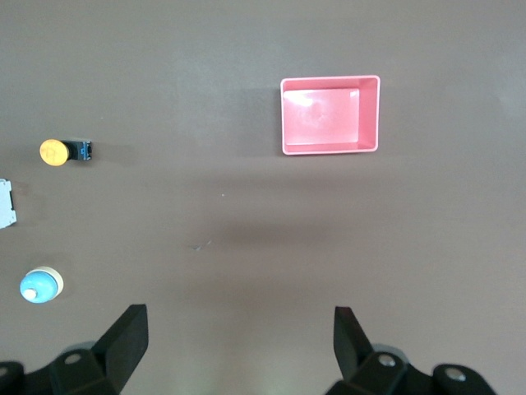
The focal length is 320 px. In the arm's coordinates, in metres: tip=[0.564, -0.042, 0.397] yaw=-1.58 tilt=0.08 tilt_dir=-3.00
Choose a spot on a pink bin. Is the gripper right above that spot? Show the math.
Pink bin: pixel (329, 113)
Where the gripper would land: (253, 188)
Error right in the picture ≈ 0.131 m
Error up in the picture ≈ 0.125 m
Picture right, in the arm's axes = (cos(yaw), sin(yaw)) = (cos(-1.58), sin(-1.58)) = (-0.009, -1.000)
Picture up, in the arm's axes = (-sin(yaw), cos(yaw)) = (1.000, -0.009)
Move = error right × picture right + error up × picture up = 0.131 × (-0.009, -1.000) + 0.125 × (1.000, -0.009) = (0.124, -0.132) m
Target = tip + move = (0.564, -0.042) + (0.124, -0.132) = (0.688, -0.174) m
Distance to move = √(0.124² + (-0.132)²) = 0.181 m
Lined up (within 0.02 m)? 0.181 ≥ 0.02, so no
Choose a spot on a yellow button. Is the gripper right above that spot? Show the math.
Yellow button: pixel (53, 150)
Where the gripper would land: (253, 188)
Error right in the picture ≈ -0.289 m
Error up in the picture ≈ 0.074 m
Picture right, in the arm's axes = (cos(yaw), sin(yaw)) = (cos(-1.58), sin(-1.58)) = (-0.009, -1.000)
Picture up, in the arm's axes = (-sin(yaw), cos(yaw)) = (1.000, -0.009)
Move = error right × picture right + error up × picture up = -0.289 × (-0.009, -1.000) + 0.074 × (1.000, -0.009) = (0.077, 0.288) m
Target = tip + move = (0.564, -0.042) + (0.077, 0.288) = (0.641, 0.246) m
Distance to move = √(0.077² + 0.288²) = 0.298 m
Lined up (within 0.02 m)? 0.298 ≥ 0.02, so no
